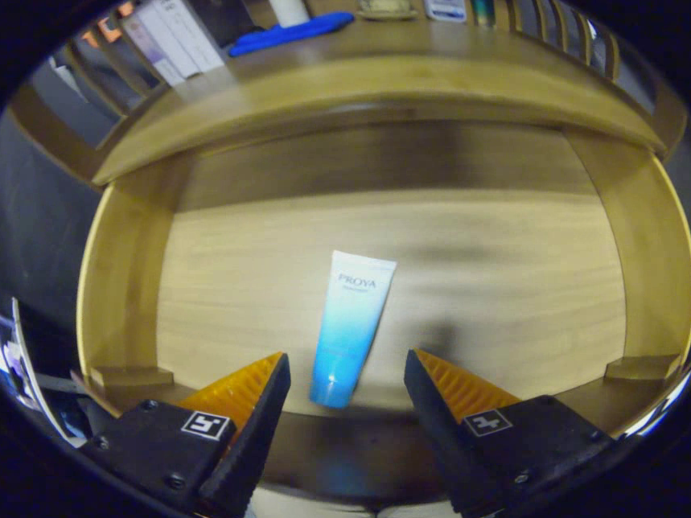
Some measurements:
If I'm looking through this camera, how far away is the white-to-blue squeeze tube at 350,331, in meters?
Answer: 0.195 meters, roughly.
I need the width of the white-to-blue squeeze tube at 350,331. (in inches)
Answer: Close to 1.7 inches.
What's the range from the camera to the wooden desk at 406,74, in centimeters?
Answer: Estimated at 11.4 centimeters.
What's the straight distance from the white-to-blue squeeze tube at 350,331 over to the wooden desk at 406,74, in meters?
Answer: Just about 0.211 meters.
